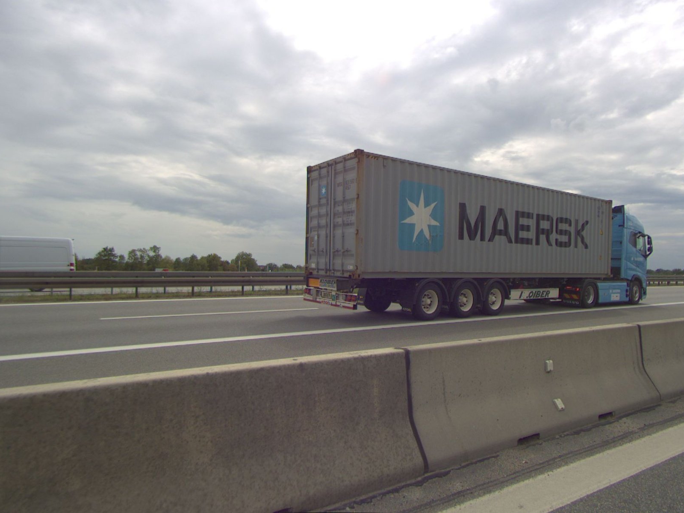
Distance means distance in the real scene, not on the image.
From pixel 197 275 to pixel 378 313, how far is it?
28.1ft

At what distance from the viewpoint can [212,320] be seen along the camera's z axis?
9.53 meters

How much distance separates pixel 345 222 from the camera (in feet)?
31.6

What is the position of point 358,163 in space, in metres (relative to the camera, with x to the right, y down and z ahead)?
(0.39, -2.09, 9.83)

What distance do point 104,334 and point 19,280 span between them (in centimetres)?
774

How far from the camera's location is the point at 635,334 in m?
5.06

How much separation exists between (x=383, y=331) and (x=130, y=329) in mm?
5039

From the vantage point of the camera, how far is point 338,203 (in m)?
9.51

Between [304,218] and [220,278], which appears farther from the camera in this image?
[220,278]

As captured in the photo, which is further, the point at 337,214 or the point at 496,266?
the point at 496,266

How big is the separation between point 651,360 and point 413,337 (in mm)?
3825

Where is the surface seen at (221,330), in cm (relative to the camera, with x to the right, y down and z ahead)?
(-239, 142, 834)

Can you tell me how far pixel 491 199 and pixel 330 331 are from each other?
705 cm

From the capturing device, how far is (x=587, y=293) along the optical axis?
620 inches

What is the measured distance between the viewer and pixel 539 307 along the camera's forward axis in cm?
1453

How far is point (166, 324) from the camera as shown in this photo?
8767 mm

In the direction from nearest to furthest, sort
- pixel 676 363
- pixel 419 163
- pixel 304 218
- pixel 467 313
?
1. pixel 676 363
2. pixel 304 218
3. pixel 419 163
4. pixel 467 313

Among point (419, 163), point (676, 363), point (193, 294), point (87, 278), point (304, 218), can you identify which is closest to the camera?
point (676, 363)

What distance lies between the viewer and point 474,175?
1220cm

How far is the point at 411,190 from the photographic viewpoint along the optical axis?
10694 millimetres

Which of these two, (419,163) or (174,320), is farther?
(419,163)

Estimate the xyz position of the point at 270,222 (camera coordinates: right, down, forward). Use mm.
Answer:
(-1730, -788, 10134)

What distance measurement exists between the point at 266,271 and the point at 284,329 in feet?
7.13
